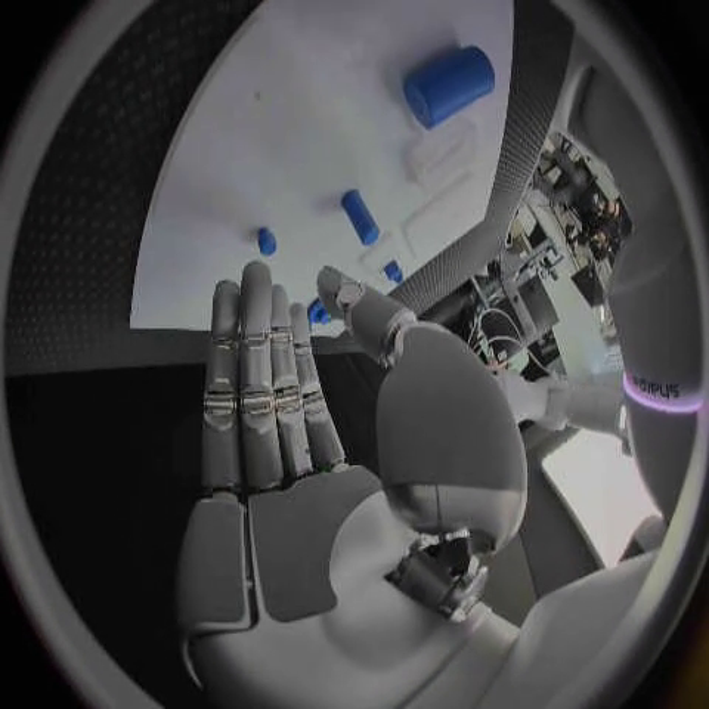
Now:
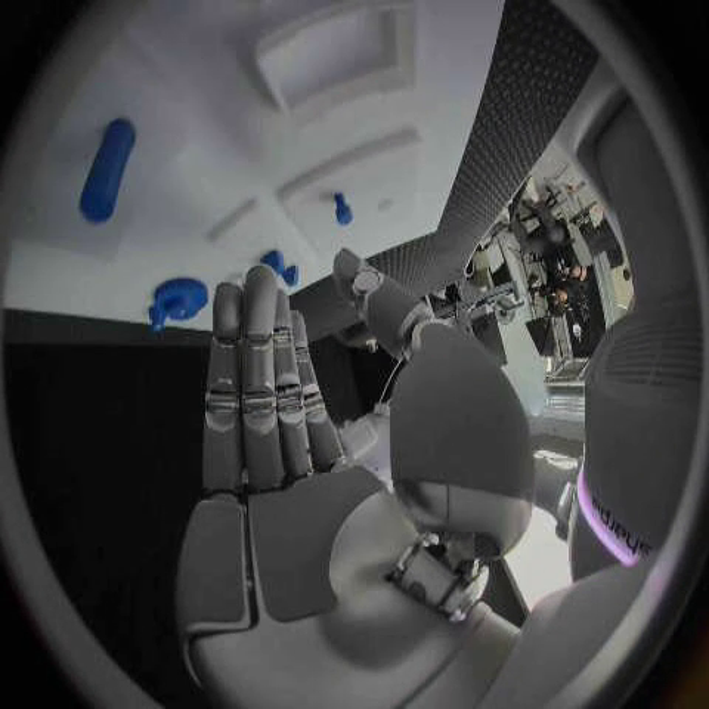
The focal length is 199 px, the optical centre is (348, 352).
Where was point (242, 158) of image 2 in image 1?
[390, 205]
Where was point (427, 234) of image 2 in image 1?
[477, 223]
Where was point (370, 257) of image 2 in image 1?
[439, 252]
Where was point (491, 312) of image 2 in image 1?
[534, 275]
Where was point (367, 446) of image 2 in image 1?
hidden
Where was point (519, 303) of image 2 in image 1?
[558, 258]
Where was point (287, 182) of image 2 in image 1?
[407, 214]
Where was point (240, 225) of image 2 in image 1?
[376, 244]
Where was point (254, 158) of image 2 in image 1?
[396, 204]
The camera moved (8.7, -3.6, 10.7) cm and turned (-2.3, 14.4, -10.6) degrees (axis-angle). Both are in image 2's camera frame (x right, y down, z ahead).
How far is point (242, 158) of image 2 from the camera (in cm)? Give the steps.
Match in image 1: (390, 205)
Lens distortion: too large to triangulate
Depth by eye ≈ 9.0 cm
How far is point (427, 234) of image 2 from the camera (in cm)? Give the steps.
Match in image 1: (477, 223)
Lens distortion: too large to triangulate
Depth by eye ≈ 26.8 cm
